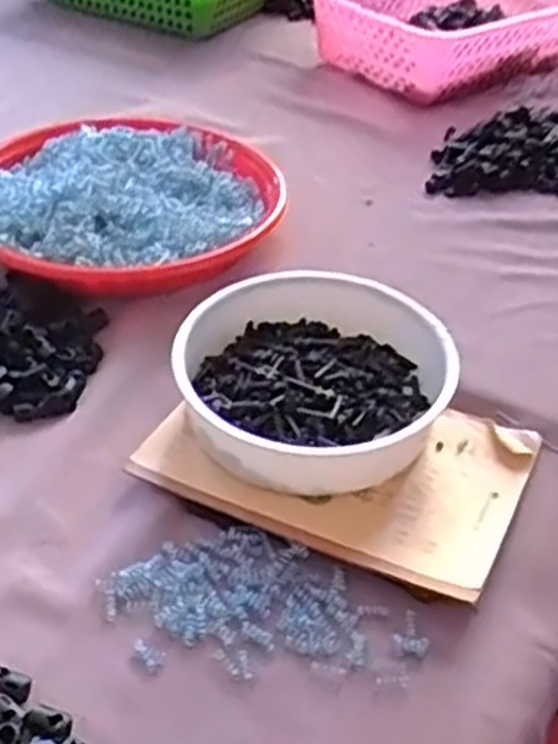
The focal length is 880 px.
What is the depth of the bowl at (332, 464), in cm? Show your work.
Edges: (172, 375), (460, 375)
Actual size ≈ 17.5 cm
Size in pixels = 460 − 172 = 288 px
Distance = focal length × actual size / size in pixels = 880 × 17.5 / 288 = 53.5 cm
